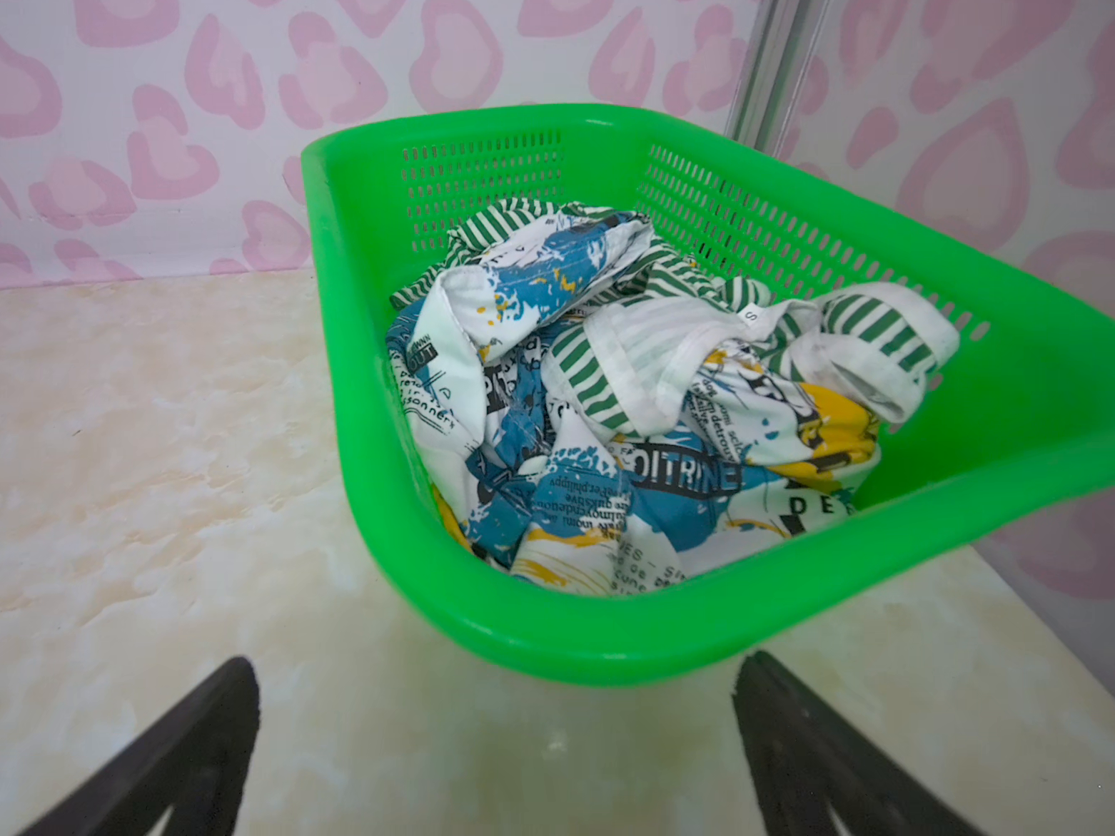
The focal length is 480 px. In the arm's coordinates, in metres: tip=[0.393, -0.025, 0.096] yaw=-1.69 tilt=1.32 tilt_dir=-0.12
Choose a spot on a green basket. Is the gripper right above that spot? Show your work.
Green basket: at (554, 648)
Going straight down, the gripper lands at: (496, 801)
Offset right in the picture: about 0.013 m
Offset up in the picture: about 0.003 m
Picture right, in the arm's axes = (cos(yaw), sin(yaw)) = (cos(-1.69), sin(-1.69)) = (-0.119, -0.993)
Picture up, in the arm's axes = (-sin(yaw), cos(yaw)) = (0.993, -0.119)
Move = offset right * picture right + offset up * picture up = 0.013 * (-0.119, -0.993) + 0.003 * (0.993, -0.119) = (0.001, -0.013) m
New position = tip + move = (0.393, -0.025) + (0.001, -0.013) = (0.394, -0.038) m
Distance to move = sqrt(0.001^2 + (-0.013)^2) = 0.013 m
Lined up (within 0.02 m)? 0.013 < 0.02, so yes
